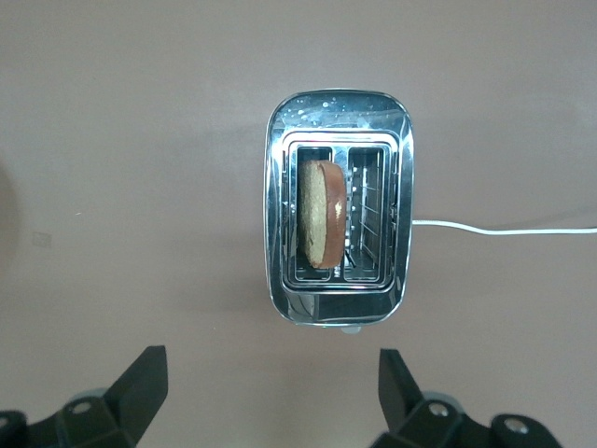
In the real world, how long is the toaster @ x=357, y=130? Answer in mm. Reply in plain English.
Tip to tip, the toaster @ x=357, y=130 measures about 247 mm.
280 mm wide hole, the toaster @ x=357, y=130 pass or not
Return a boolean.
true
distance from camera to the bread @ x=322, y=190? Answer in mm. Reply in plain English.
In camera coordinates, the bread @ x=322, y=190 has a depth of 336 mm.
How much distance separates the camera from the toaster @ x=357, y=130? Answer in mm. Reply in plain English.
The toaster @ x=357, y=130 is at a depth of 359 mm.
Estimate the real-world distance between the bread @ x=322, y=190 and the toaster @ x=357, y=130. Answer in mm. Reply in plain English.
Taking depth into account, the bread @ x=322, y=190 and the toaster @ x=357, y=130 are 76 mm apart.
